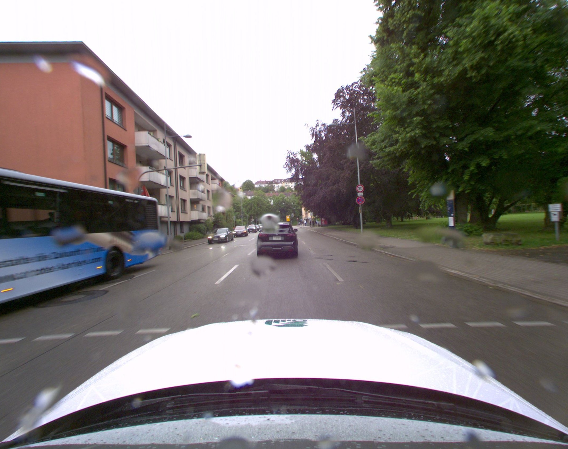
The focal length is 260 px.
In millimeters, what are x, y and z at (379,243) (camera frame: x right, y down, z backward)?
(5703, 1138, -15550)

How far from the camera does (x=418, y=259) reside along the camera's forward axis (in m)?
9.36

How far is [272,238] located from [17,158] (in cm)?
1531

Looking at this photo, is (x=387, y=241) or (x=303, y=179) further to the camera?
(x=303, y=179)

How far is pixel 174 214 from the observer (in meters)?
27.8

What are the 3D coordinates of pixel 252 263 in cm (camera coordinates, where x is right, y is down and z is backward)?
(-124, 148, -986)

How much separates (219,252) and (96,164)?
30.1ft

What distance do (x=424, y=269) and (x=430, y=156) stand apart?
10.7 meters

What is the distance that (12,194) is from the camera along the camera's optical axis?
5.52m

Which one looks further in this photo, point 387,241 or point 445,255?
point 387,241

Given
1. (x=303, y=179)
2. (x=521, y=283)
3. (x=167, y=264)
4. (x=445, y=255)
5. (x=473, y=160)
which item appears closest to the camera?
(x=521, y=283)

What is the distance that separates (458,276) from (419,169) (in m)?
11.7

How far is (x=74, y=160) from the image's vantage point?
46.8 ft

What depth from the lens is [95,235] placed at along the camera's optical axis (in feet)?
24.9

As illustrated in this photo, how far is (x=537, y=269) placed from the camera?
6.89 metres

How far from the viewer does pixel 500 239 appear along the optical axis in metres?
10.4

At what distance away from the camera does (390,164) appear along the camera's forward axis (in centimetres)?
1587

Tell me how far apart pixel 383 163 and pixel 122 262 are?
1418 cm

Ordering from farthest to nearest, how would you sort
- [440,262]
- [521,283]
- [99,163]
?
1. [99,163]
2. [440,262]
3. [521,283]

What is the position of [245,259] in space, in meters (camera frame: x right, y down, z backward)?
(-1.68, 1.48, -11.15)

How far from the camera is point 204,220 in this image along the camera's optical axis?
38.5 meters

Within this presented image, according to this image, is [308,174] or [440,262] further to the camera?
[308,174]

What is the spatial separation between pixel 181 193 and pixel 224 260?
2187 cm
